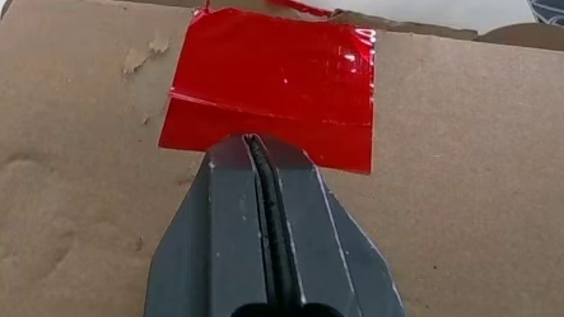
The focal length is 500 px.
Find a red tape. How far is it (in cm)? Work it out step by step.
Position in the image: (275, 85)
Opposite edges: (177, 65), (373, 90)
Size in pixels = sqrt((373 - 177)**2 + (90 - 65)**2) = 198 px
Real size ~ 4.6 cm
Depth = focal length * real size / size in pixels = 500 * 4.6 / 198 = 11.6 cm
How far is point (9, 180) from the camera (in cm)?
10.2
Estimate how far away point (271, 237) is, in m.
0.065
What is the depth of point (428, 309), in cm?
8.9
